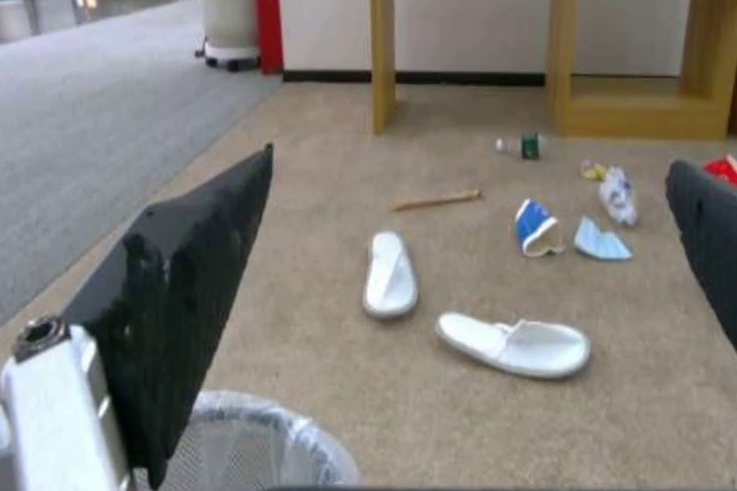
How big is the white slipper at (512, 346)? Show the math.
Actual span ≈ 23.7 cm
Endpoints: (442, 338), (589, 355)
Span in the image = sqrt((589 - 442)^2 + (355 - 338)^2) = 148 px
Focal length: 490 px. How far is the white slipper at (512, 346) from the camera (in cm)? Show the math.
Depth = focal length * actual span / span in the image = 490 * 23.7 / 148 = 78.5 cm
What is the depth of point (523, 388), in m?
0.75
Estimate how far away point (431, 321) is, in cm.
88.2
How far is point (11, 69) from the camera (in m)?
2.53
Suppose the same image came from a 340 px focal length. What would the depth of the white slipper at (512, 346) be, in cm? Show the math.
Depth = focal length * actual span / span in the image = 340 * 23.7 / 148 = 54.4 cm
